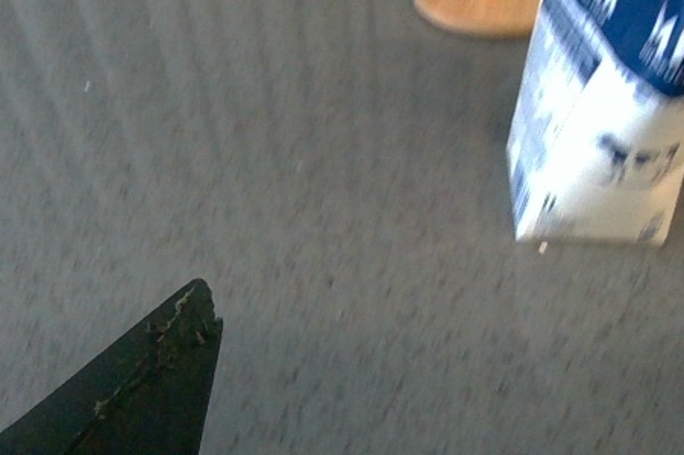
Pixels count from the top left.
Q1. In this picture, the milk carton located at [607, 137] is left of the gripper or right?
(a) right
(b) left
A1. a

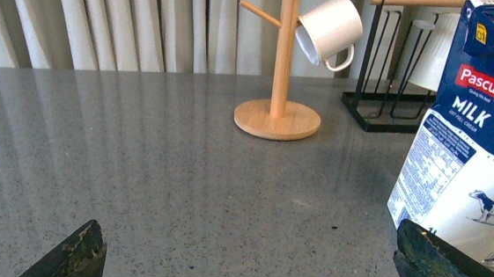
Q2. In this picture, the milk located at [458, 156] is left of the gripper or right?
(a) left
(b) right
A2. b

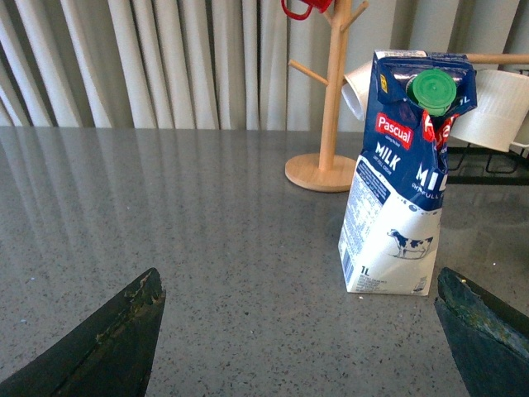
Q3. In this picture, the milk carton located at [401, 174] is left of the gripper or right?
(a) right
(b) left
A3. a

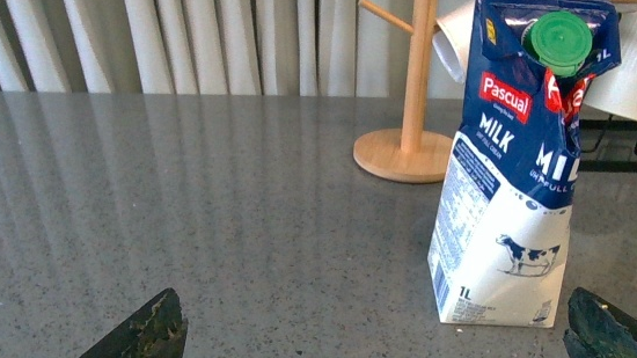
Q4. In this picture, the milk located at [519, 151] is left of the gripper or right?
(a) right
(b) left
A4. a

